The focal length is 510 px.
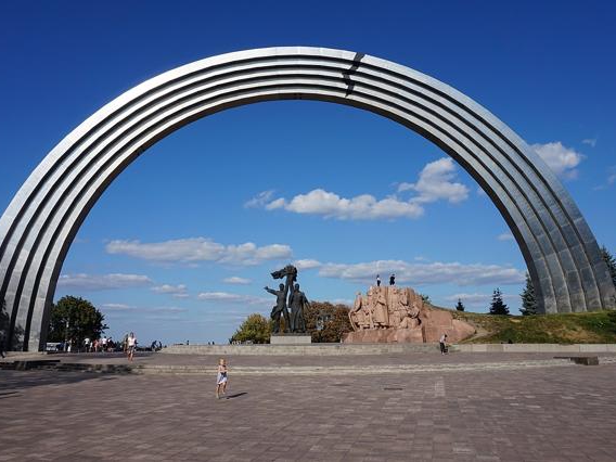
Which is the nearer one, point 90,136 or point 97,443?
point 97,443

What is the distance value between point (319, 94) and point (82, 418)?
102 ft

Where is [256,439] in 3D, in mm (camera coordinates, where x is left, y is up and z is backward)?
(734, -2972, -7230)

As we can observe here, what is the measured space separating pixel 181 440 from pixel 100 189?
102 feet

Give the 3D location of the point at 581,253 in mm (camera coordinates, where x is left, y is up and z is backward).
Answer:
(-18577, -1505, -34743)

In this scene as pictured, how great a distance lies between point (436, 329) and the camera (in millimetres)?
30791

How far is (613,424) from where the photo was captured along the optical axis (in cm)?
799

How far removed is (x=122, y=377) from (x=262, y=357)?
7.78m

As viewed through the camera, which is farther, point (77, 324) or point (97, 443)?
point (77, 324)

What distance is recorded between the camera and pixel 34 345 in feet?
106

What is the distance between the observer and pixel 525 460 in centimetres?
598

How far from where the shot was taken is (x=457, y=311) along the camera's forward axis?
3212 centimetres

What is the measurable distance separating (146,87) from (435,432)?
32663mm

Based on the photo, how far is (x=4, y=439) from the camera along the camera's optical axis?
23.9 feet

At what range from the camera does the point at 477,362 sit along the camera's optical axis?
18.8 metres

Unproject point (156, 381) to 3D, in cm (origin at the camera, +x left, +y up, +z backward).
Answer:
(466, -462, -1560)

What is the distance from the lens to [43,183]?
33154 millimetres

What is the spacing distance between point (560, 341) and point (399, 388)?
2033 cm

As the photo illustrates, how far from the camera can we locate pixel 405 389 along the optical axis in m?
12.4

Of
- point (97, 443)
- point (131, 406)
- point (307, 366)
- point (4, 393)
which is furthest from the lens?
point (307, 366)

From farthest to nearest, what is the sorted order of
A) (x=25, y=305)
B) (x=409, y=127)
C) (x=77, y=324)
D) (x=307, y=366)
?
(x=77, y=324), (x=409, y=127), (x=25, y=305), (x=307, y=366)

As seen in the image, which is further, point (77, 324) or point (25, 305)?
point (77, 324)

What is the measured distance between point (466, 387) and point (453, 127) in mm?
27243
